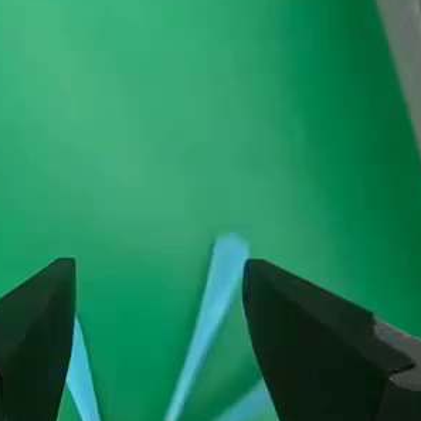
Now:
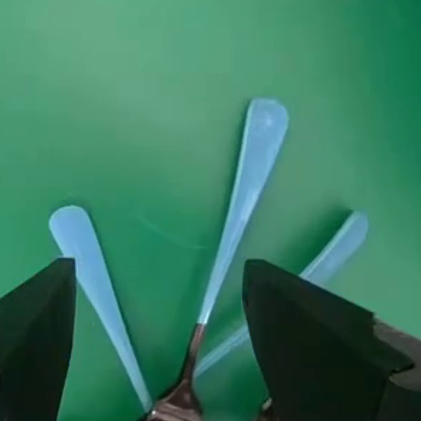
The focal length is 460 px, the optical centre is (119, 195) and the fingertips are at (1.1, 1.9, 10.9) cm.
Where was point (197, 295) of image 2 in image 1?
[167, 400]
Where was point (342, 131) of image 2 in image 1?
[293, 261]
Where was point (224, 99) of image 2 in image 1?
[198, 226]
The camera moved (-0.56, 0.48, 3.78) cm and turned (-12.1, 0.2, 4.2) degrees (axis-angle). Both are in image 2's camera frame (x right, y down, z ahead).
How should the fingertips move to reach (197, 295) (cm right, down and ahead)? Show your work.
Match in image 1: (167, 400)
Lens distortion: small
Without the rotation = (167, 400) rotated by (12.1, -0.2, -4.2) degrees = (173, 288)
Disparity in x = 173 - 197 = -24 px
Pixels from centre = 173 - 119 = 54 px
Depth = (focal length * move right - pixels from centre * move ahead) / disparity = (460 * (-0.56) - 54 * 3.78) / (-24) = (-257.6 - 204.12) / (-24) = -461.72 / (-24) = 19.2 cm
Right of the camera = (x - centre x) * depth / focal length = (197 - 119) * 19.2 / 460 = 3.3 cm
Down from the camera = (y - centre y) * depth / focal length = (295 - 195) * 19.2 / 460 = 4.2 cm
From the fingertips = (right, down, depth) - fingertips = (3.3, 4.2, 19.2) - (1.1, 1.9, 10.9) = (2.2, 2.3, 8.3) cm
Between the fingers? no
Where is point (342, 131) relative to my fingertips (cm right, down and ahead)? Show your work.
Match in image 1: (293, 261)
Lens distortion: small
Without the rotation = (293, 261) rotated by (12.1, -0.2, -4.2) degrees = (291, 151)
Disparity in x = 291 - 342 = -51 px
Pixels from centre = 291 - 119 = 172 px
Depth = (focal length * move right - pixels from centre * move ahead) / disparity = (460 * (-0.56) - 172 * 3.78) / (-51) = (-257.6 - 650.16) / (-51) = -907.76 / (-51) = 17.8 cm
Right of the camera = (x - centre x) * depth / focal length = (342 - 119) * 17.8 / 460 = 8.6 cm
Down from the camera = (y - centre y) * depth / focal length = (131 - 195) * 17.8 / 460 = -2.5 cm
From the fingertips = (right, down, depth) - fingertips = (8.6, -2.5, 17.8) - (1.1, 1.9, 10.9) = (7.5, -4.4, 6.9) cm
Between the fingers? no
